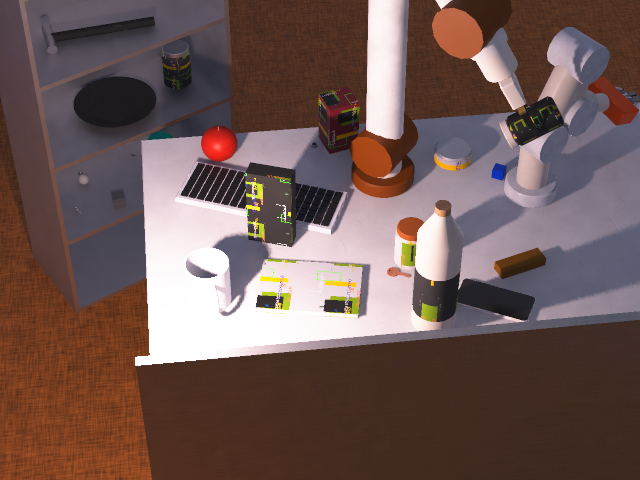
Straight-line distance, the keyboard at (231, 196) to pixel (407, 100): 6.3 ft.
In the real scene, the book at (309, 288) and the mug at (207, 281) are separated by 0.7 ft, point to point.
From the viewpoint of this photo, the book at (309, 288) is 8.9 ft away.
